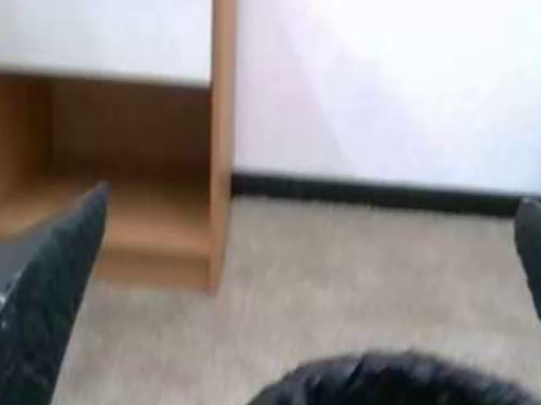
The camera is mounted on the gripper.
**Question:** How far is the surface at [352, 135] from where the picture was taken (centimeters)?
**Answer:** 115.2

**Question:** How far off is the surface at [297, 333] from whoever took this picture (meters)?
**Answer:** 0.837

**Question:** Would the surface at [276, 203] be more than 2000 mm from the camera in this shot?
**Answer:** No

